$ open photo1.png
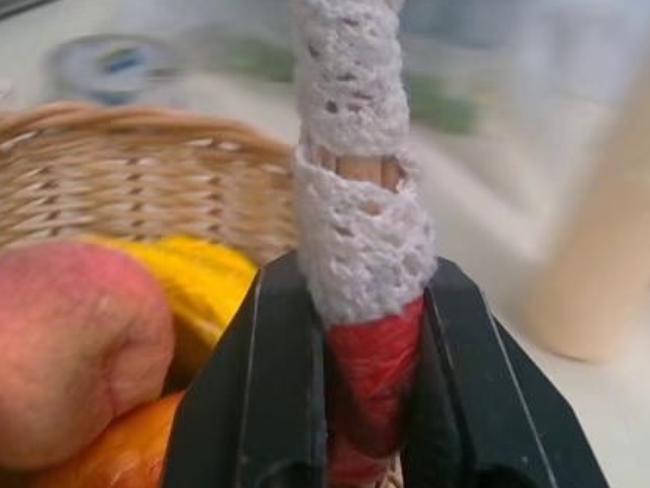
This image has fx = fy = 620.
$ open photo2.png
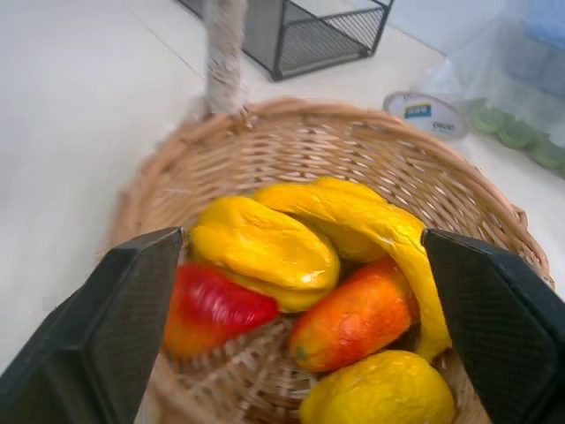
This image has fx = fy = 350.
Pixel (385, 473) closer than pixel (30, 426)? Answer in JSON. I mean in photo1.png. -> {"answer": true}
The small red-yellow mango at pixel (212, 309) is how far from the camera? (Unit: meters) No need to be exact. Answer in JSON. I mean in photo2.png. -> {"answer_m": 0.17}
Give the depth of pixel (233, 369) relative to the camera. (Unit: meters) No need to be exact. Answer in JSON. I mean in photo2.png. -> {"answer_m": 0.18}
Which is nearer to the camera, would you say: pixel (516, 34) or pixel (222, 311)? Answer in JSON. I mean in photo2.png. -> {"answer": "pixel (222, 311)"}
